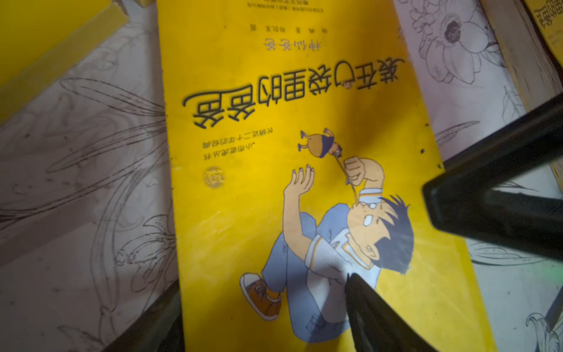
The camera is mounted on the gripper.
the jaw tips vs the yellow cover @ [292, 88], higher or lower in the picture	lower
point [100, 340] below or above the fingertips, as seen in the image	below
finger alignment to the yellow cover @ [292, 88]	0.013 meters right / 0.078 meters up
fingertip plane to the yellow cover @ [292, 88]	0.050 meters
